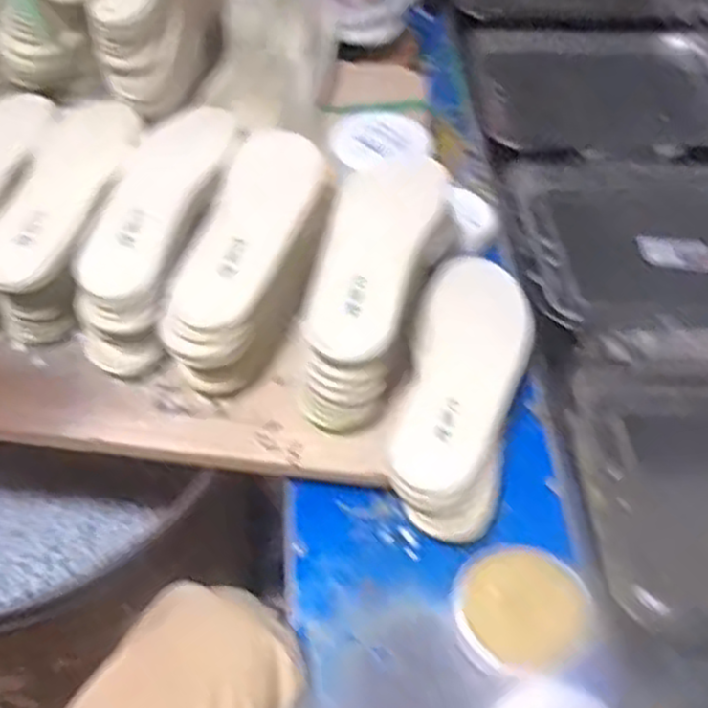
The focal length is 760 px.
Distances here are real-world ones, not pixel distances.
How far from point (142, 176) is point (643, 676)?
1.884ft

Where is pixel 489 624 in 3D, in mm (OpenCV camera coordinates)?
(103, 210, 586)

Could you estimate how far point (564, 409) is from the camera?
0.716 m

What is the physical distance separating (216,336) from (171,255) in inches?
3.47

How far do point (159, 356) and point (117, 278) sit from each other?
0.077 metres

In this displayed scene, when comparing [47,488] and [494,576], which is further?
[47,488]

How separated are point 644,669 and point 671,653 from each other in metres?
0.026

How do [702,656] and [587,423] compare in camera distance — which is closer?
[702,656]

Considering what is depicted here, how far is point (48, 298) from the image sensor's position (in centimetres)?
63.8

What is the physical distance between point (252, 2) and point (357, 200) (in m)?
0.339

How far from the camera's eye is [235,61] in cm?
85.7

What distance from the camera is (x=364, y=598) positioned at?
620mm

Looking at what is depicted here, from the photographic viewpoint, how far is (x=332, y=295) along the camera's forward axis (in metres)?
0.622

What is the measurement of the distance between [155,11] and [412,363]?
41.3 cm

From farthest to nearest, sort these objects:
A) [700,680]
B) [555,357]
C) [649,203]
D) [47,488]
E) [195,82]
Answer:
[47,488], [649,203], [195,82], [555,357], [700,680]

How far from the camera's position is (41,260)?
0.632 metres

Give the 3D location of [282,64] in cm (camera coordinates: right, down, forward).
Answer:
(-8.1, -31.0, 86.3)

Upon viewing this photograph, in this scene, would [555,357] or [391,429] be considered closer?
[391,429]

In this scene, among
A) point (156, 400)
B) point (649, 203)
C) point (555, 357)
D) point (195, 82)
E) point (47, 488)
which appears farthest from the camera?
point (47, 488)

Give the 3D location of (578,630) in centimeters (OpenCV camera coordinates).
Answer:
(17.0, 21.3, 58.7)

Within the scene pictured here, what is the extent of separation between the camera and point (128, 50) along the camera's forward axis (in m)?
0.758

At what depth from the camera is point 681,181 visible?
960mm

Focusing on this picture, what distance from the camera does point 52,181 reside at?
671 millimetres
